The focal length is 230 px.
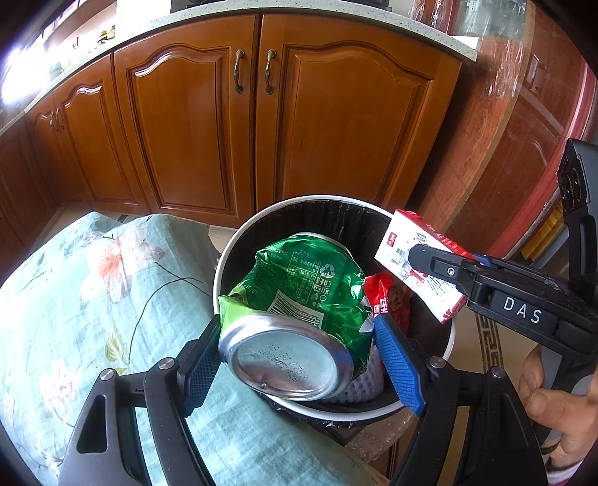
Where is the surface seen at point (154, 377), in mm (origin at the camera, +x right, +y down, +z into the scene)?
(-53, 43, 61)

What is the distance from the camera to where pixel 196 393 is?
0.068 metres

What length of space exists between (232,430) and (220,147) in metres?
0.575

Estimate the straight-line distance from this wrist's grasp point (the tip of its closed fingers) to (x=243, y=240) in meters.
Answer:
0.096

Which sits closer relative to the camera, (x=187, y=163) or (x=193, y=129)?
(x=193, y=129)

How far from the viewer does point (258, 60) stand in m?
0.331

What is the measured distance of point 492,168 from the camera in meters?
0.355

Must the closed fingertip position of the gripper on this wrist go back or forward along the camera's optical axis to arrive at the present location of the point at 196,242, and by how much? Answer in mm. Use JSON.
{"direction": "forward", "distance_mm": 133}

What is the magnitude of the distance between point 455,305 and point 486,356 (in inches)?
33.33

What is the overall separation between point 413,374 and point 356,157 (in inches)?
20.15

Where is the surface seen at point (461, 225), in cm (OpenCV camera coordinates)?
(41.4, -8.0, 50.0)

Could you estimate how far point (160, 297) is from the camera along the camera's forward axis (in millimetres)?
167

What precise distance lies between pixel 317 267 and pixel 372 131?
444 mm

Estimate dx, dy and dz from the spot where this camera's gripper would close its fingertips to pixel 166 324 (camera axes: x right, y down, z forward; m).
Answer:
(-0.107, 0.019, 0.024)

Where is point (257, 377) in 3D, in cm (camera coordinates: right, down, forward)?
(-2.2, 5.9, 10.1)

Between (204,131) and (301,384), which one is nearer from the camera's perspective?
(301,384)

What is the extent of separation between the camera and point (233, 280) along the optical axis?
7.25 inches

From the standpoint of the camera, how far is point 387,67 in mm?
310

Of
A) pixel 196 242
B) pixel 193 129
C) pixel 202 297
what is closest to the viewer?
pixel 202 297

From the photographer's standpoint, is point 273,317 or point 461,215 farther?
point 461,215

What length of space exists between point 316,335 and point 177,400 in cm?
5.9

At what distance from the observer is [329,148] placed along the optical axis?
1.599ft

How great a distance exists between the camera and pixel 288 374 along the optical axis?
3.86 inches

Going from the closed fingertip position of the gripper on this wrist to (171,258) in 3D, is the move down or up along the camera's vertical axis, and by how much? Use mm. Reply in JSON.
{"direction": "up", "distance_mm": 32}

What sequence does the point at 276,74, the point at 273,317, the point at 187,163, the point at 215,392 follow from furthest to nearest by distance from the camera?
the point at 187,163 > the point at 276,74 > the point at 215,392 > the point at 273,317

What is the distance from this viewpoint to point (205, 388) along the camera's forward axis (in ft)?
0.250

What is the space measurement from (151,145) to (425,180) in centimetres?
83.2
